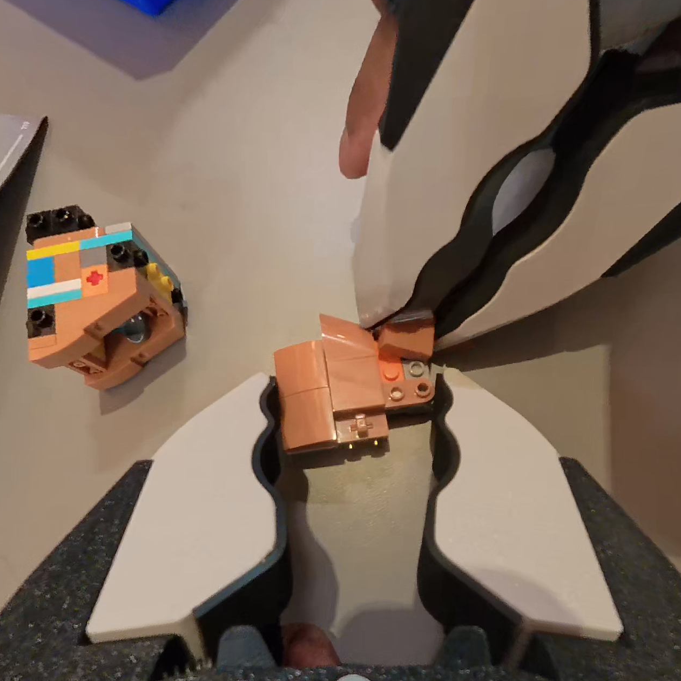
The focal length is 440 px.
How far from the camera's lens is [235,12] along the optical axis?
0.723 feet

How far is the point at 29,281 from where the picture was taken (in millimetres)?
136

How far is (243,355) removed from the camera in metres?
0.157

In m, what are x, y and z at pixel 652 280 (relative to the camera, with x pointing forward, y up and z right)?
(0.154, 0.019, 0.110)

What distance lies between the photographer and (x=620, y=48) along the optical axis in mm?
113

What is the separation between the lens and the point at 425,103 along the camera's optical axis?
0.094 meters

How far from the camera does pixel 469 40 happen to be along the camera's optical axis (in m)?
0.088

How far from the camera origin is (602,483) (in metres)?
0.129

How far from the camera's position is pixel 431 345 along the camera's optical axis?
0.438ft

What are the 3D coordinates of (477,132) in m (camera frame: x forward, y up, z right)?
(0.097, 0.041, 0.029)

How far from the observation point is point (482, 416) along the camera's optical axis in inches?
4.00

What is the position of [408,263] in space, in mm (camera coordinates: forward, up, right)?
(116, 18, 18)
